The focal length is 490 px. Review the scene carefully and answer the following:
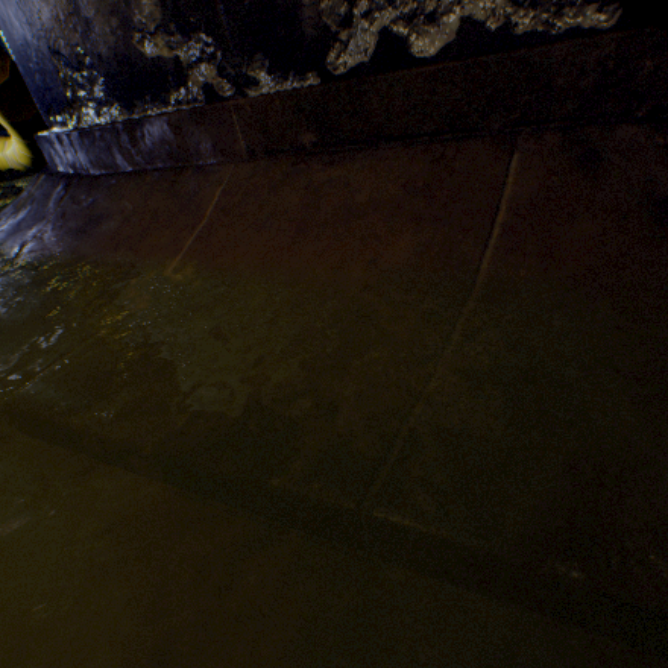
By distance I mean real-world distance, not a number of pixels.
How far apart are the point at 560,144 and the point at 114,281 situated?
5.75 ft

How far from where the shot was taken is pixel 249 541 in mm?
1019

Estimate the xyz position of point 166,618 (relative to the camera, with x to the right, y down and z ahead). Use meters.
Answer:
(-0.31, 0.53, 0.91)

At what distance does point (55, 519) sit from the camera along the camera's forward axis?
3.99ft

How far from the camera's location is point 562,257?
126 centimetres

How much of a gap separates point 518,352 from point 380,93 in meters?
1.21

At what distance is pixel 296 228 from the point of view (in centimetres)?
182

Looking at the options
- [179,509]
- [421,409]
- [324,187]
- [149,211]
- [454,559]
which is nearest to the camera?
[454,559]

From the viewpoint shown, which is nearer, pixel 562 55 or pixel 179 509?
pixel 179 509

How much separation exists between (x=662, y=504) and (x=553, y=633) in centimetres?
27

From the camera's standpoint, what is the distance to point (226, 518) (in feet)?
3.57

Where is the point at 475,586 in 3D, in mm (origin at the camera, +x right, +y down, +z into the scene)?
(243, 430, 793)

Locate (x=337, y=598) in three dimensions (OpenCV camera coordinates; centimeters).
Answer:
(1, 48, 86)

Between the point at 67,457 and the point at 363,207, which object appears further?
the point at 363,207

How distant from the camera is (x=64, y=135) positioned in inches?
118

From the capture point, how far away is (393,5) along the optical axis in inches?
68.7

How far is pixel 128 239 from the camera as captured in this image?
2.30 meters

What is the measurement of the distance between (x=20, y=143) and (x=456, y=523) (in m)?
5.81

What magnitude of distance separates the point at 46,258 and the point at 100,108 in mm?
899

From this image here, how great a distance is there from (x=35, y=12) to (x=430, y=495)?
3.12 metres

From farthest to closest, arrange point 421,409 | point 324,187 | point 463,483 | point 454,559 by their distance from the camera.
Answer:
point 324,187 → point 421,409 → point 463,483 → point 454,559

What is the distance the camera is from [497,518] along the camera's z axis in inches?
30.5
